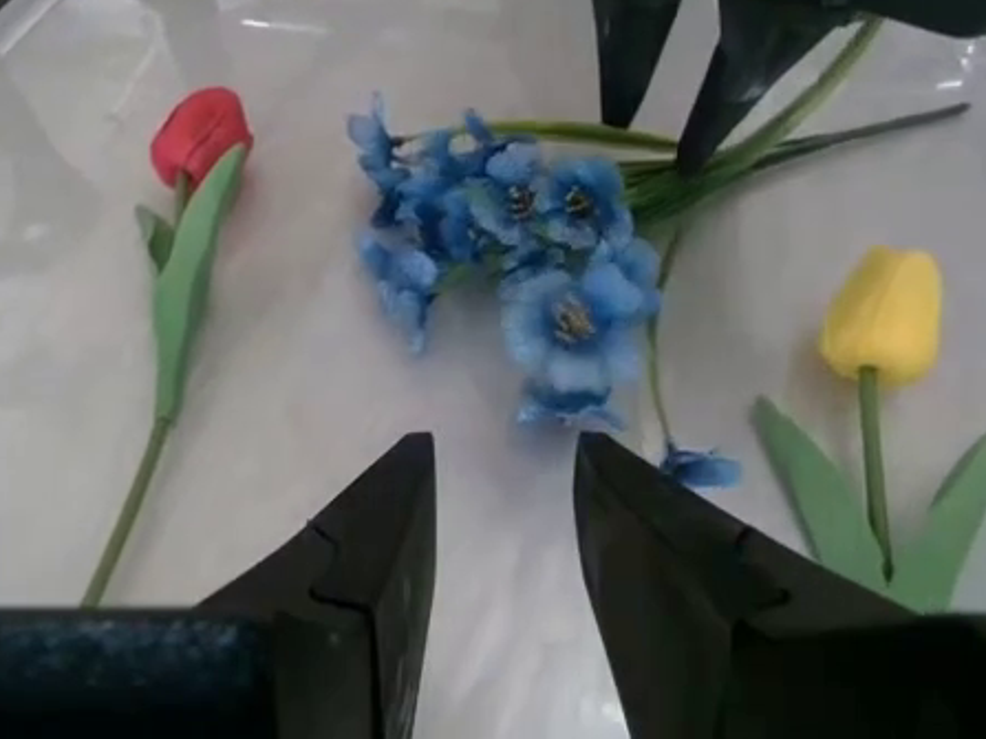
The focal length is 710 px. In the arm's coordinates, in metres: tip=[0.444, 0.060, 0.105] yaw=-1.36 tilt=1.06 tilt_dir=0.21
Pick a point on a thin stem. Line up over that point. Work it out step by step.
Thin stem: at (118, 537)
Where the gripper would land: (478, 664)
Offset right in the picture ≈ -0.103 m
Offset up in the picture ≈ 0.034 m
Picture right, in the arm's axes = (cos(yaw), sin(yaw)) = (cos(-1.36), sin(-1.36)) = (0.209, -0.978)
Picture up, in the arm's axes = (-sin(yaw), cos(yaw)) = (0.978, 0.209)
Move = offset right × picture right + offset up × picture up = -0.103 × (0.209, -0.978) + 0.034 × (0.978, 0.209) = (0.012, 0.108) m
New position = tip + move = (0.444, 0.060) + (0.012, 0.108) = (0.456, 0.168) m
Distance to move = √(0.012² + 0.108²) = 0.109 m
Lined up already (within 0.02 m)? 0.109 ≥ 0.02, so no
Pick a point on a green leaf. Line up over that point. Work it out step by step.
Green leaf: at (823, 499)
Where the gripper would land: (478, 664)
Offset right in the picture ≈ 0.105 m
Offset up in the picture ≈ 0.044 m
Picture right, in the arm's axes = (cos(yaw), sin(yaw)) = (cos(-1.36), sin(-1.36)) = (0.209, -0.978)
Picture up, in the arm's axes = (-sin(yaw), cos(yaw)) = (0.978, 0.209)
Move = offset right × picture right + offset up × picture up = 0.105 × (0.209, -0.978) + 0.044 × (0.978, 0.209) = (0.065, -0.093) m
New position = tip + move = (0.444, 0.060) + (0.065, -0.093) = (0.509, -0.033) m
Distance to move = √(0.065² + (-0.093)²) = 0.113 m
Lined up already (within 0.02 m)? 0.113 ≥ 0.02, so no
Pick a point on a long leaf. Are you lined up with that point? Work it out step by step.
Long leaf: at (181, 283)
Where the gripper would land: (478, 664)
Offset right in the picture ≈ -0.098 m
Offset up in the picture ≈ 0.117 m
Picture right, in the arm's axes = (cos(yaw), sin(yaw)) = (cos(-1.36), sin(-1.36)) = (0.209, -0.978)
Picture up, in the arm's axes = (-sin(yaw), cos(yaw)) = (0.978, 0.209)
Move = offset right × picture right + offset up × picture up = -0.098 × (0.209, -0.978) + 0.117 × (0.978, 0.209) = (0.094, 0.120) m
New position = tip + move = (0.444, 0.060) + (0.094, 0.120) = (0.538, 0.180) m
Distance to move = √(0.094² + 0.120²) = 0.152 m
Lined up (within 0.02 m)? 0.152 ≥ 0.02, so no
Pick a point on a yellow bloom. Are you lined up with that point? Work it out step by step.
Yellow bloom: at (883, 316)
Where the gripper would land: (478, 664)
Offset right in the picture ≈ 0.128 m
Offset up in the picture ≈ 0.092 m
Picture right, in the arm's axes = (cos(yaw), sin(yaw)) = (cos(-1.36), sin(-1.36)) = (0.209, -0.978)
Picture up, in the arm's axes = (-sin(yaw), cos(yaw)) = (0.978, 0.209)
Move = offset right × picture right + offset up × picture up = 0.128 × (0.209, -0.978) + 0.092 × (0.978, 0.209) = (0.117, -0.106) m
New position = tip + move = (0.444, 0.060) + (0.117, -0.106) = (0.561, -0.046) m
Distance to move = √(0.117² + (-0.106)²) = 0.158 m
Lined up (within 0.02 m)? 0.158 ≥ 0.02, so no
